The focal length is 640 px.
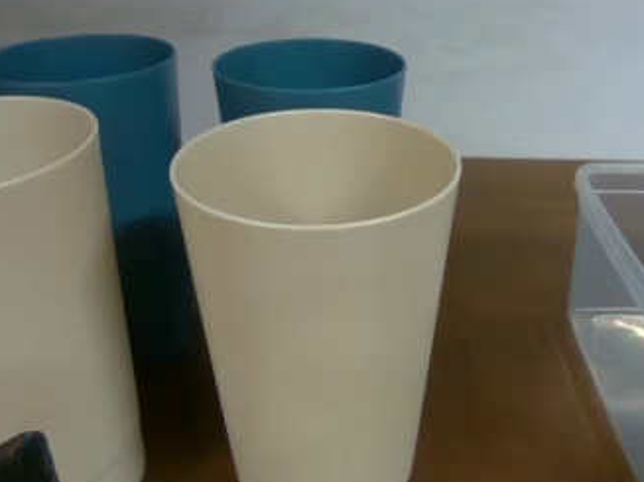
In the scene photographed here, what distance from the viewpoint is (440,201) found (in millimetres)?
179

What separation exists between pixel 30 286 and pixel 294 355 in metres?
0.090

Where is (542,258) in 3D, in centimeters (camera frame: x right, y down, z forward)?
(16.3, 1.3, 46.1)

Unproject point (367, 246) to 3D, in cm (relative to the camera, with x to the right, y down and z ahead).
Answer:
(1.2, 0.2, 17.1)

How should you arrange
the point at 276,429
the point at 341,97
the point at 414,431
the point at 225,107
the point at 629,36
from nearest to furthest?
the point at 276,429 < the point at 414,431 < the point at 341,97 < the point at 225,107 < the point at 629,36

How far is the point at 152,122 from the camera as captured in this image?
30.5cm

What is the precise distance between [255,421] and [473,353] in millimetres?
193

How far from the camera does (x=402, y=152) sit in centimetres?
23.2

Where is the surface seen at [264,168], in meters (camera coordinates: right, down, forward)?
(-0.021, -0.027, 0.242)

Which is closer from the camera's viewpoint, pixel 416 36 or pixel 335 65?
pixel 335 65

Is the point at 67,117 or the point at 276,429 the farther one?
the point at 67,117

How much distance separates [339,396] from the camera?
20.2 cm

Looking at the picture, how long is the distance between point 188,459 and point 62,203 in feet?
0.523

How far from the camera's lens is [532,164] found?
2.000 ft

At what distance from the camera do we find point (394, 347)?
0.648 ft

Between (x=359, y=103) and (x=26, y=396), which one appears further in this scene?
(x=359, y=103)

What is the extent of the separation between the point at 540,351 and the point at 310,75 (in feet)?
0.684

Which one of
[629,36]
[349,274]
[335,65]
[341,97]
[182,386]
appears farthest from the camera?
[629,36]

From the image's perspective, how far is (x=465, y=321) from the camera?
15.80 inches

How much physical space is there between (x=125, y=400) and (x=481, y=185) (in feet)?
1.269

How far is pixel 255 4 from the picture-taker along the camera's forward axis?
1.877 ft

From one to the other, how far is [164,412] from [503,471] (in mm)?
176

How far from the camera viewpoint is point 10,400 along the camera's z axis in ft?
0.764
